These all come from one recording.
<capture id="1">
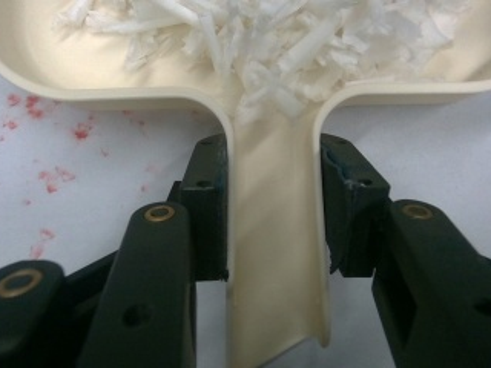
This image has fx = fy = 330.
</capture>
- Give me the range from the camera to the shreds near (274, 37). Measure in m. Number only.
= 0.099
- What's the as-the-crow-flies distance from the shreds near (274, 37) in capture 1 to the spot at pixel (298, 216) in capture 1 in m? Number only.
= 0.054
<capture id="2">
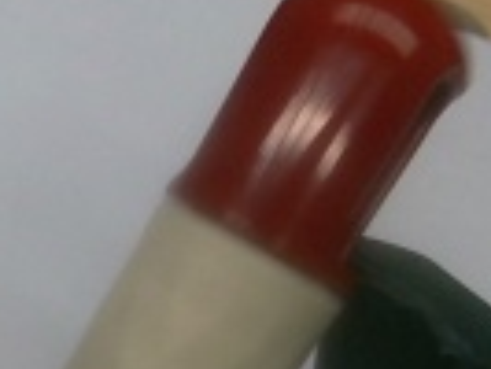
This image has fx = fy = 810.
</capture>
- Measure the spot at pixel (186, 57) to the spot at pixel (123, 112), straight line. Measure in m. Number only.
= 0.032
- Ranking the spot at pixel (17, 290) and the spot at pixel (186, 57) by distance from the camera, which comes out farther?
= spot at pixel (186, 57)
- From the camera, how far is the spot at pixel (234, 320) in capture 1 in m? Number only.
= 0.090
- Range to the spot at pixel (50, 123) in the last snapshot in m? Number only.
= 0.242
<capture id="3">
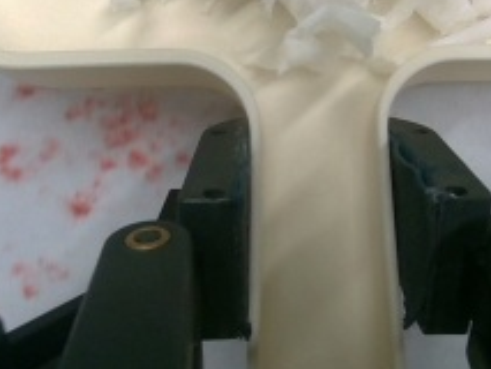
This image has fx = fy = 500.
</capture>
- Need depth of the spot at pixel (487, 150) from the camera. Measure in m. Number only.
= 0.109
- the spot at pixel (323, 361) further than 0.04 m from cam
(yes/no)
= Yes.
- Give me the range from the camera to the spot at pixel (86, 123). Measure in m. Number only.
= 0.119
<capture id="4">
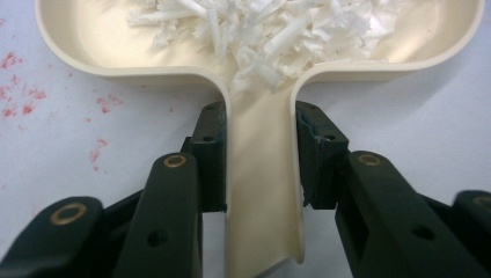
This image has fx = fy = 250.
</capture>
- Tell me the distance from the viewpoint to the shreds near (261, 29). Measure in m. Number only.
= 0.100
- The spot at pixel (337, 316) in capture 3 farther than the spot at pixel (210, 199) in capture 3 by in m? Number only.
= 0.022
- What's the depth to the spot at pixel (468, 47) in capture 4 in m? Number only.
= 0.115
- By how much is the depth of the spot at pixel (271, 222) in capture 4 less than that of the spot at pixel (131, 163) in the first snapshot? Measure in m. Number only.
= 0.022
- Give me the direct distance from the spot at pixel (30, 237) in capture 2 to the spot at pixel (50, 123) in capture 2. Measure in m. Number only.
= 0.042
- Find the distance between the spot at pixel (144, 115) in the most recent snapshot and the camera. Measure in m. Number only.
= 0.119
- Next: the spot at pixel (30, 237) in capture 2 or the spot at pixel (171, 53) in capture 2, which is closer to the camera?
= spot at pixel (30, 237) in capture 2
